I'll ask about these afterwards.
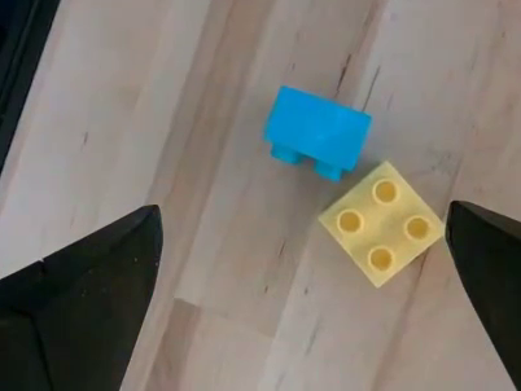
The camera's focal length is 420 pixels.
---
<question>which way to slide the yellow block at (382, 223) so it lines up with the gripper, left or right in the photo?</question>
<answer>Left.</answer>
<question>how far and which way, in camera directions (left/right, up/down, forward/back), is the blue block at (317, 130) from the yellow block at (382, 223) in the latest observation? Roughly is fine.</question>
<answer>2 cm left; 3 cm up; 1 cm back.</answer>
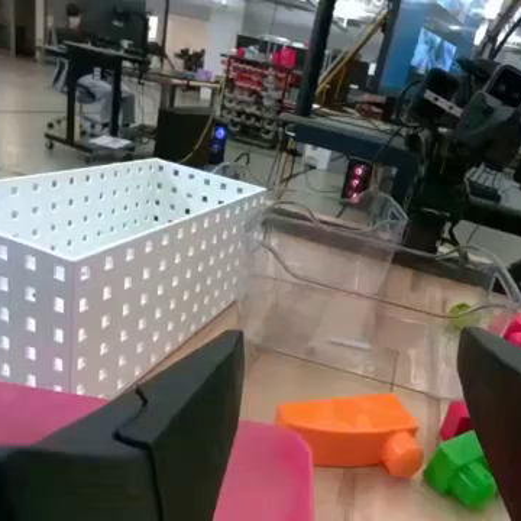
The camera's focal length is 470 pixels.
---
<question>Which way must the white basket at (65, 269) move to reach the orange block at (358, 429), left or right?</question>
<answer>Right.</answer>
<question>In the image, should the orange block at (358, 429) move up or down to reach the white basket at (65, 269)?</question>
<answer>Up.</answer>
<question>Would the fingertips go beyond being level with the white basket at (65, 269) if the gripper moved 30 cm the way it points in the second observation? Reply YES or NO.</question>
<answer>YES.</answer>
